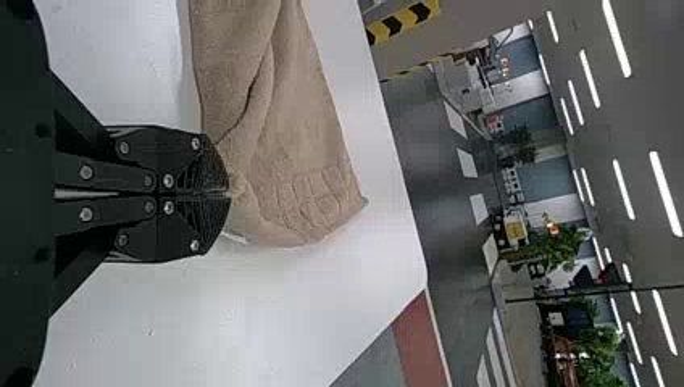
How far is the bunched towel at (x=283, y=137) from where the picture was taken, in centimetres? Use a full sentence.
The distance between the lens and the bunched towel at (x=283, y=137) is 37.4 centimetres.
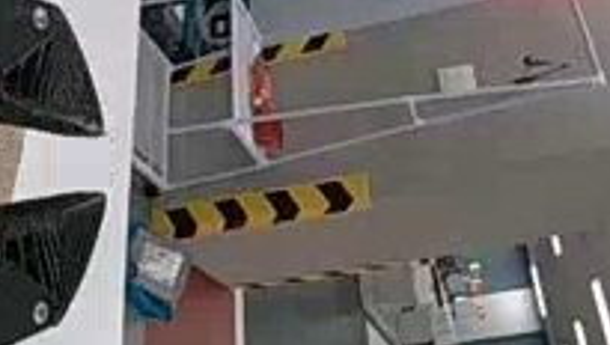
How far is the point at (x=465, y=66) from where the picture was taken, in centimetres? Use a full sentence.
The distance between the lens and the point at (x=465, y=66) is 225.0 centimetres.
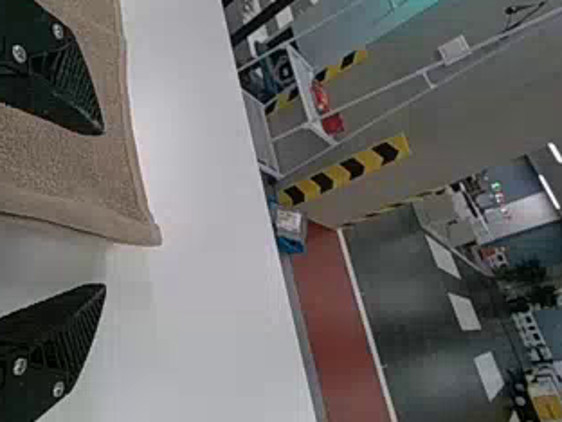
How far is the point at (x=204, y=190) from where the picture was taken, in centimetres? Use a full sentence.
The distance between the lens and the point at (x=204, y=190) is 39.8 centimetres.
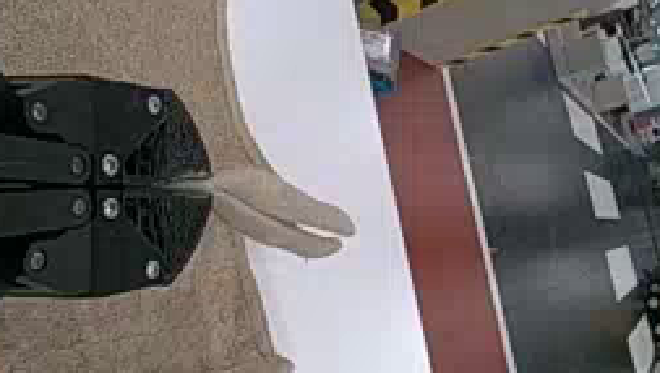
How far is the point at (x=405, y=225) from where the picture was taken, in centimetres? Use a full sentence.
The distance between the lens and the point at (x=405, y=225) is 236.5 centimetres.
